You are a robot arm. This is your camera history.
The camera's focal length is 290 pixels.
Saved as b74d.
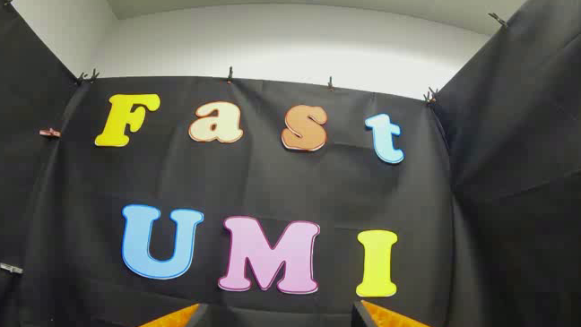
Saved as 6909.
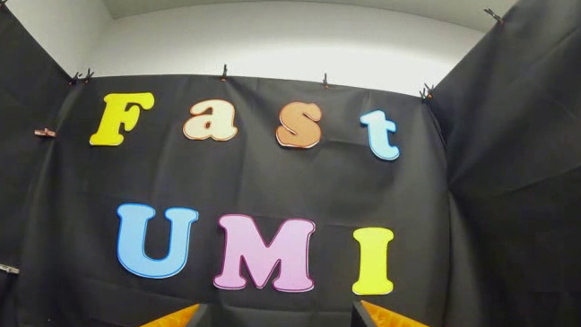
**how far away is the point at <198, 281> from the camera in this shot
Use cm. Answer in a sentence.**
The scene depth at the point at <198, 281> is 91.9 centimetres.

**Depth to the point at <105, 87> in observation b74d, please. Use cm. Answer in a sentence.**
Looking through the camera, the point at <105, 87> in observation b74d is about 136.1 centimetres away.

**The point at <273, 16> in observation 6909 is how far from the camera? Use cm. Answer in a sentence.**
The point at <273, 16> in observation 6909 lies at roughly 199.0 centimetres from the camera.

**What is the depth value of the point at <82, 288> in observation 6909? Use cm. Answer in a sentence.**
Seen from the camera, the point at <82, 288> in observation 6909 lies at a depth of 83.0 centimetres.

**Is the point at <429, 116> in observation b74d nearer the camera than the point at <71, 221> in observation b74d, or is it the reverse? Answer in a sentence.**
Between the point at <429, 116> in observation b74d and the point at <71, 221> in observation b74d, the lens is nearest to the point at <71, 221> in observation b74d.

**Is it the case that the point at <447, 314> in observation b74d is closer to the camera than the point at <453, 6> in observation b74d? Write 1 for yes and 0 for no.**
1

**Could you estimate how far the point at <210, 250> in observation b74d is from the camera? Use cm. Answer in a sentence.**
The estimated depth of the point at <210, 250> in observation b74d from the camera is 99.0 centimetres.

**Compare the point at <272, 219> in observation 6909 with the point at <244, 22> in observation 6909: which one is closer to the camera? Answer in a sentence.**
Between the point at <272, 219> in observation 6909 and the point at <244, 22> in observation 6909, the one more in the foreground is the point at <272, 219> in observation 6909.

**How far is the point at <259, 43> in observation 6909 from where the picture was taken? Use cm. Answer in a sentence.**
From the lens, the point at <259, 43> in observation 6909 is about 179.4 centimetres away.

